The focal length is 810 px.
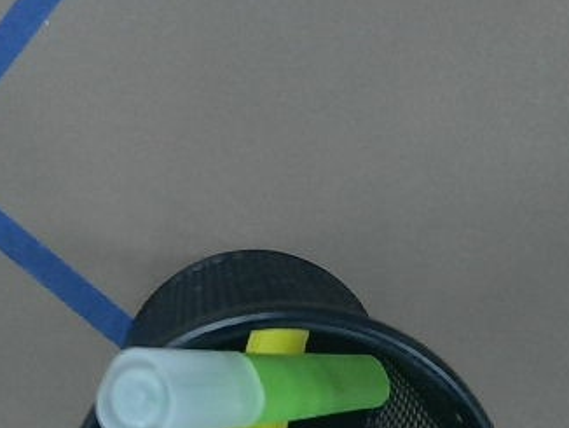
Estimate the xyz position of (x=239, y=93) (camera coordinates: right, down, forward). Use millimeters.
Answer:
(-13, -35, 240)

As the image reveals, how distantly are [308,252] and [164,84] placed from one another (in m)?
0.07

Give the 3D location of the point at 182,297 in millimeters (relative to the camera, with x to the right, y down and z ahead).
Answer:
(-27, 22, 208)

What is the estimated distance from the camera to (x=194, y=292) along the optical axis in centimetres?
20.7

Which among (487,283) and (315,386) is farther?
(487,283)

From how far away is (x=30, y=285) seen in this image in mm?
238

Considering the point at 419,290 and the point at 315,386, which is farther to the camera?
the point at 419,290

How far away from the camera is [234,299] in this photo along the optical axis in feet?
0.59

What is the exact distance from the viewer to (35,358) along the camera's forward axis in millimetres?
241

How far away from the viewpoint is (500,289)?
0.25 metres

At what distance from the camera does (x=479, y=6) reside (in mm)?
245

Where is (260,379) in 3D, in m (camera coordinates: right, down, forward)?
(-0.005, 0.033, 0.158)

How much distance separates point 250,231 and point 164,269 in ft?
0.09

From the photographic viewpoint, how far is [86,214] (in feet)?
0.78

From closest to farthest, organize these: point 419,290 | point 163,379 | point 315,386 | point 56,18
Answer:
point 163,379 < point 315,386 < point 56,18 < point 419,290

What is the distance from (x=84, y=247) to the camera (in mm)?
239

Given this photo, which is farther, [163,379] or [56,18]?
[56,18]

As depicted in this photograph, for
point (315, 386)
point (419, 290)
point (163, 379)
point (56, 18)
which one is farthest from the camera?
point (419, 290)

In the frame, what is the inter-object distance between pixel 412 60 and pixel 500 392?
4.13 inches

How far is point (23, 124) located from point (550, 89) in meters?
0.15

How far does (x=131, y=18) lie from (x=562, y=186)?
13.6cm

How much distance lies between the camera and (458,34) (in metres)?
0.24
